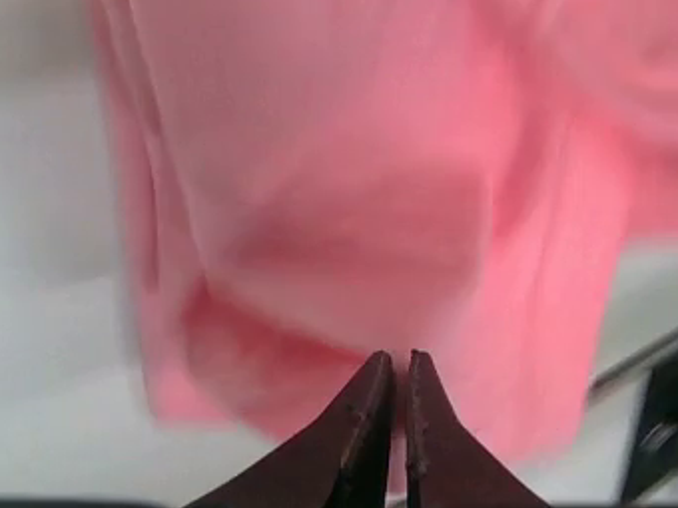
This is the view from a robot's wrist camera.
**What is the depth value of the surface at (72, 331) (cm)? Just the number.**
21.2

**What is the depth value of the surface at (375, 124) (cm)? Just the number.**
22.4

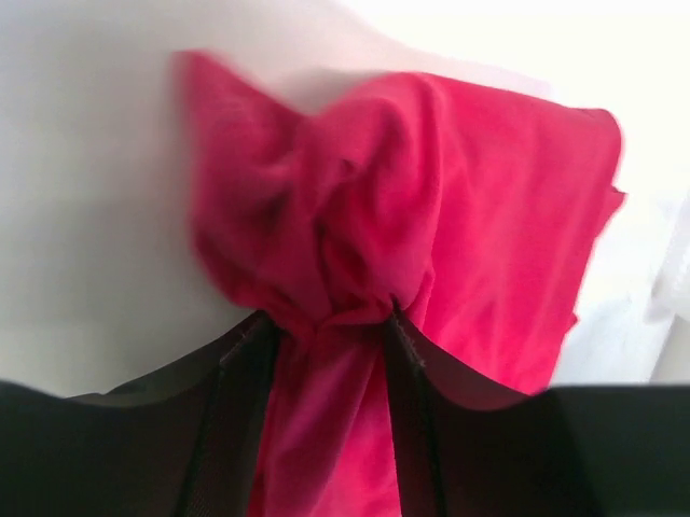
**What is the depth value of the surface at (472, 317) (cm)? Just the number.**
19.1

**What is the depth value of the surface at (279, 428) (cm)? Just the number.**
13.3

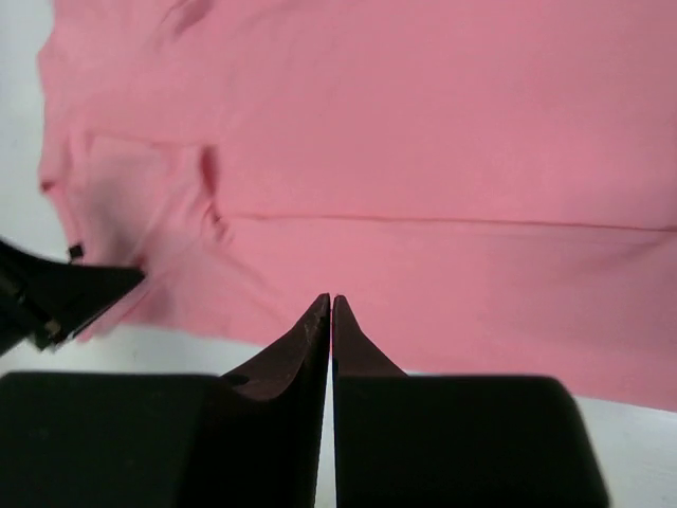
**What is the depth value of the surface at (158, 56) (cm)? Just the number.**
36.5

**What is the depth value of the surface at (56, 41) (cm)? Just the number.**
40.8

